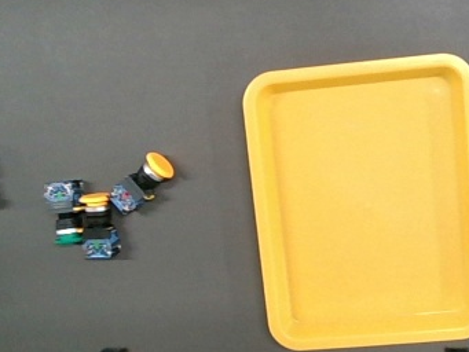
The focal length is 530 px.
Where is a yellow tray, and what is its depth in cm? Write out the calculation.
Location: (365, 150)
Edges: (356, 63), (382, 344)
Apparent size = √((382 − 356)² + (344 − 63)²) = 282 px
Physical size ≈ 33.8 cm
Distance = focal length × physical size ÷ apparent size = 530 × 33.8 ÷ 282 = 63.5 cm
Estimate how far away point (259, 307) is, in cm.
67.4
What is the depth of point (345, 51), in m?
0.626
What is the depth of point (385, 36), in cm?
62.0
